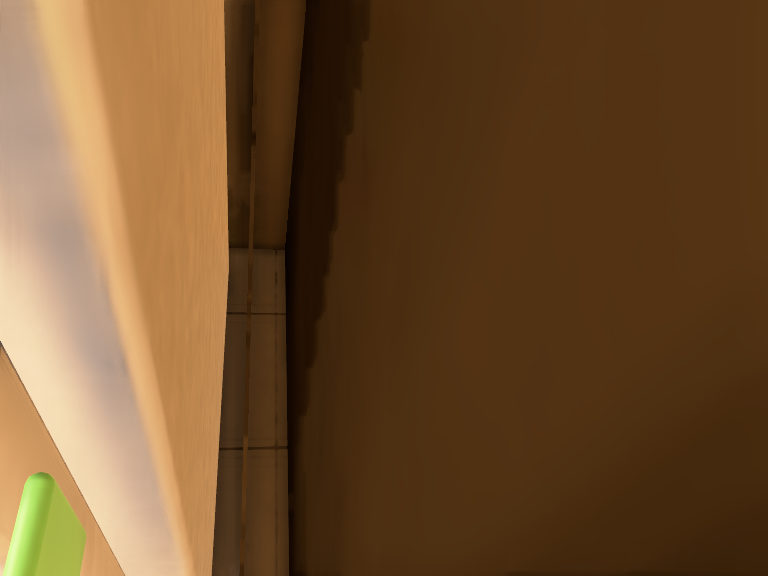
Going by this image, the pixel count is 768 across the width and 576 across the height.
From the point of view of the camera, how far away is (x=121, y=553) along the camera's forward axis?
0.792 meters

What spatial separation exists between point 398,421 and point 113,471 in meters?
0.321

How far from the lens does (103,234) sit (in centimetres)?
35.0

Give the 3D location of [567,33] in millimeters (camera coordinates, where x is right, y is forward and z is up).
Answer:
(61, 209, 84)

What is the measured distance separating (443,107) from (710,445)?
249 millimetres

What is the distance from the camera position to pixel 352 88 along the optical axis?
2.227 feet

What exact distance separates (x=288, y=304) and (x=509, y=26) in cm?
152.9

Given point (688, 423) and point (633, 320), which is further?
point (633, 320)

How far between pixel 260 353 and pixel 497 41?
1.583 meters

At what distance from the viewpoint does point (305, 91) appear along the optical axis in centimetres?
134.0

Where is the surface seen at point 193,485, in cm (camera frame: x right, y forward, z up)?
(-25.7, 85.3, -26.6)

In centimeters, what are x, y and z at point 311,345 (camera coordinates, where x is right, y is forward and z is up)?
(-12.1, 105.7, -9.6)

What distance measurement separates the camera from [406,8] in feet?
1.441

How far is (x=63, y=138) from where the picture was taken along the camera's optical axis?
0.295 m

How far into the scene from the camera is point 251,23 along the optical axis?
55.56 inches

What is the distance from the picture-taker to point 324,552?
2.656 feet

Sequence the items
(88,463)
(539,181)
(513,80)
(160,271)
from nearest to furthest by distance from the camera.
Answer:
1. (539,181)
2. (513,80)
3. (160,271)
4. (88,463)

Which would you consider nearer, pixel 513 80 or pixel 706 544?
pixel 706 544

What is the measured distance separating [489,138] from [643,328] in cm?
13.7

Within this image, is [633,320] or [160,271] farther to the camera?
[160,271]

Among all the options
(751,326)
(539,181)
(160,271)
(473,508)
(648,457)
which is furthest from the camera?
(160,271)

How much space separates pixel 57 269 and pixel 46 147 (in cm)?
9.2

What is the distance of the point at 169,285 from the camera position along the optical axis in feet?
1.801
